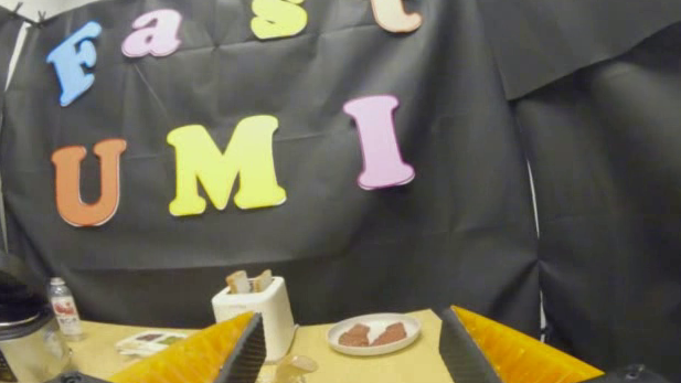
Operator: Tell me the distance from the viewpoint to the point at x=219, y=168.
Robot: About 1.003 meters
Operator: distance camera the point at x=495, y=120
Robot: About 1.026 meters
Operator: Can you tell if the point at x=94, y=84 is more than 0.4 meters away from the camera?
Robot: Yes
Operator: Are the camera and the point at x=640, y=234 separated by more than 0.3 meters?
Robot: Yes
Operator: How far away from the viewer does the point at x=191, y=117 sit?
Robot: About 1.017 meters
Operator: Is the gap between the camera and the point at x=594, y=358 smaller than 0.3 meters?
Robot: No
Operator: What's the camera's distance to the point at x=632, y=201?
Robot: About 0.630 meters
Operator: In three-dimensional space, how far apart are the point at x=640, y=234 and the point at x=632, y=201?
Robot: About 0.092 meters
